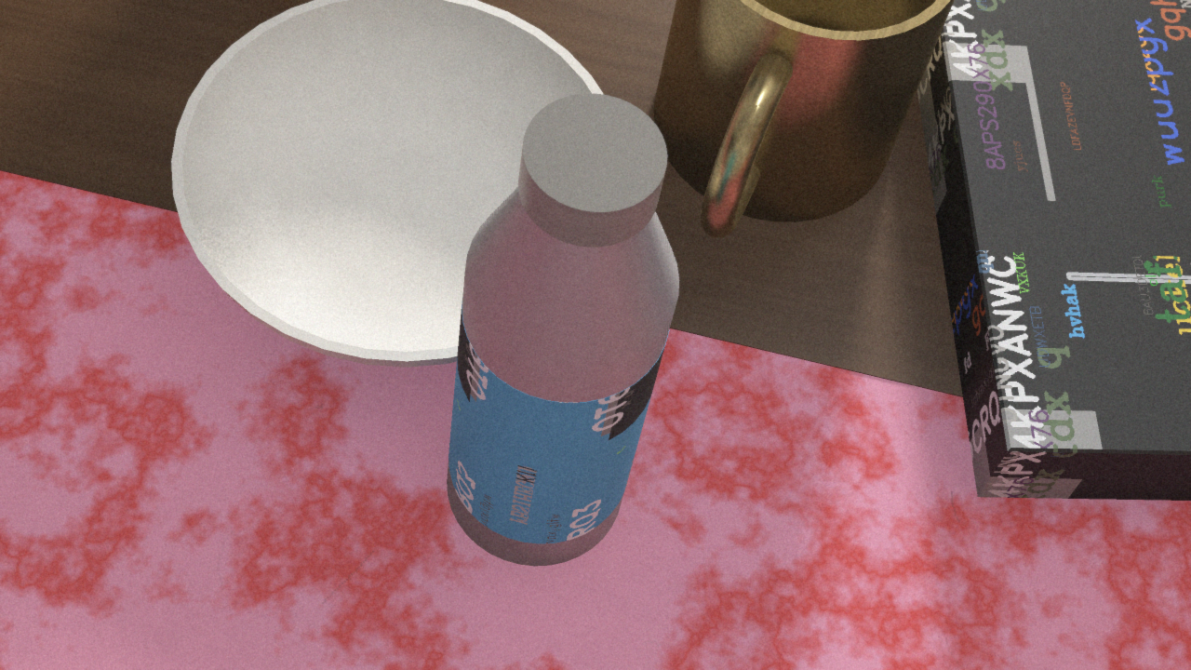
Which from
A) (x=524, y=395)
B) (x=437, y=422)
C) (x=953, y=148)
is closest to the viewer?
(x=524, y=395)

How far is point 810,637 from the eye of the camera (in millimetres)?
506

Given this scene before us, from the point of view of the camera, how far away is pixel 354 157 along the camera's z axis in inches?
22.20

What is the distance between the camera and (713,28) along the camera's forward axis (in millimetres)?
519

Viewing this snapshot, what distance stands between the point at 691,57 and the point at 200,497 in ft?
0.608

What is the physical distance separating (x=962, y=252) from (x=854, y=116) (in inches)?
2.18

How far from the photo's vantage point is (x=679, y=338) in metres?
0.549

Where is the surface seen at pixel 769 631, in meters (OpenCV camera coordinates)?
(0.047, 0.080, 0.506)

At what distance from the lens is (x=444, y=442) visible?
52.4 cm

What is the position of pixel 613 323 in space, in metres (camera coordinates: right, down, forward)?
(0.004, -0.003, 0.408)

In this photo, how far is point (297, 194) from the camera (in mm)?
555

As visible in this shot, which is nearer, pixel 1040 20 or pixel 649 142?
pixel 649 142

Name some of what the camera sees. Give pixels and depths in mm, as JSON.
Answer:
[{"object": "bottle", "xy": [561, 334], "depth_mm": 408}]

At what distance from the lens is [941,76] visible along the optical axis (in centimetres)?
57.8

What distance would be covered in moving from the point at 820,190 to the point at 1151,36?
12.1 cm

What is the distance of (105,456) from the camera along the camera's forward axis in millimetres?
511

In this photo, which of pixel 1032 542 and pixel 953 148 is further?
pixel 953 148

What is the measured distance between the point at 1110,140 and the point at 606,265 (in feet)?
0.757
